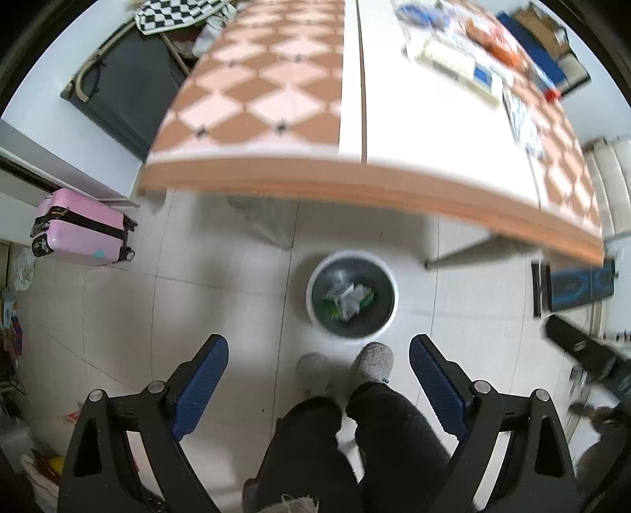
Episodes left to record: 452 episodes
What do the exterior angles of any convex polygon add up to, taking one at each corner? They always add up to 360 degrees.
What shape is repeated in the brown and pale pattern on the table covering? Diamonds
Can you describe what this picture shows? A wide-angle view looks down on a person's legs and a tiled floor, with a round bin holding some rubbish, a table with a patterned cover, a small suitcase and two black gripper arms at the bottom.
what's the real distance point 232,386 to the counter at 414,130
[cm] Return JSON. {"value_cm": 107.4}
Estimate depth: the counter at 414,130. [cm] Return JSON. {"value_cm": 22.0}
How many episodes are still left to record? 452 episodes
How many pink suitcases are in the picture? Just one
